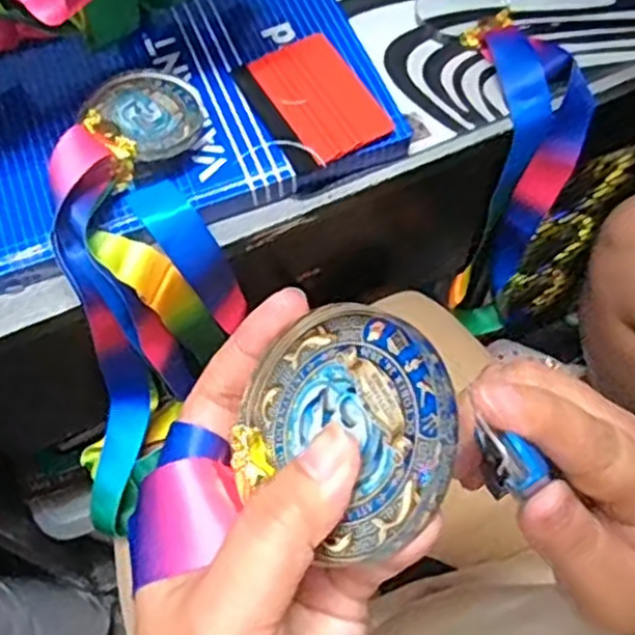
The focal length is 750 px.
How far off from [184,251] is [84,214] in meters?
0.065

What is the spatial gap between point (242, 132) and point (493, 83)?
0.612ft

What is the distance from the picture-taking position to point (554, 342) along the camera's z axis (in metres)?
1.038

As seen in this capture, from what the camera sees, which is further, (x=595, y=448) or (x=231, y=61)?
(x=231, y=61)

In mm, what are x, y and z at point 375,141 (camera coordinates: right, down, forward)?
(37, -114, 484)

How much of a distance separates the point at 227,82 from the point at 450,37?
17.0cm

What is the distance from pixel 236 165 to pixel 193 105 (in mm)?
45

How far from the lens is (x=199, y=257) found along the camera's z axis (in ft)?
1.573

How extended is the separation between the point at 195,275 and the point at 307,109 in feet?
0.429

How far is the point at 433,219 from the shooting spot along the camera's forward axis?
2.544ft

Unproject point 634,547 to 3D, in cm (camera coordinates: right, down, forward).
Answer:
(10.3, 7.5, 24.5)

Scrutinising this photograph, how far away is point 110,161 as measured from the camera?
45.2 cm

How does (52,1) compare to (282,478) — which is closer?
(282,478)

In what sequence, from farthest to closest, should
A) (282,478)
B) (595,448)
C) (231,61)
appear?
1. (231,61)
2. (595,448)
3. (282,478)

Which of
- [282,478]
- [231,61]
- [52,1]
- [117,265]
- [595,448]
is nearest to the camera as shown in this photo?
[282,478]

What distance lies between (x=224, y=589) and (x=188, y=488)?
42 millimetres

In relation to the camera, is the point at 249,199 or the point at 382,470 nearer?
the point at 382,470

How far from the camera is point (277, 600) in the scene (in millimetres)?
180

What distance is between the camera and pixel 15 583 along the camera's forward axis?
0.741m

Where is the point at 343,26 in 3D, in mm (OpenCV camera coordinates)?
(18, -205, 527)

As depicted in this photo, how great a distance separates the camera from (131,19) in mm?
456

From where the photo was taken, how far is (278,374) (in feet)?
0.725

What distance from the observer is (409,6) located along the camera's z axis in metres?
0.572
